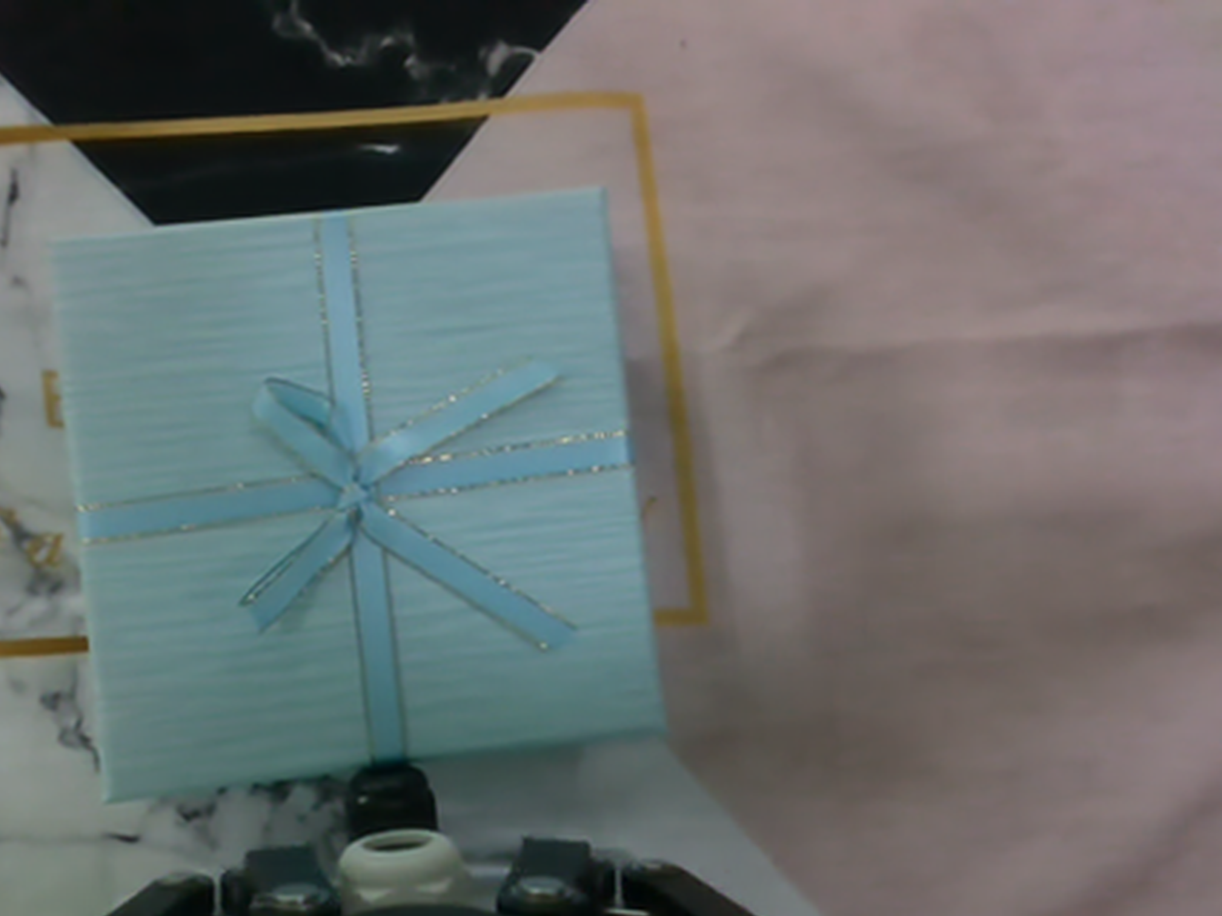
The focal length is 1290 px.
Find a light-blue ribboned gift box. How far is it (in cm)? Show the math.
Position in the image: (364, 585)
Edges: (79, 521), (631, 459)
Size in pixels = sqrt((631 - 79)^2 + (521 - 459)^2) = 555 px
Real size ≈ 14.9 cm
Distance from the camera = focal length * real size / size in pixels = 1290 * 14.9 / 555 = 34.6 cm
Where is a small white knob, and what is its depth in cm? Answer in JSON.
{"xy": [404, 863], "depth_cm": 25.1}
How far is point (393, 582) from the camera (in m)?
0.347
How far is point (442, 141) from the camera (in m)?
0.421
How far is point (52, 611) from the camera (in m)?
0.409
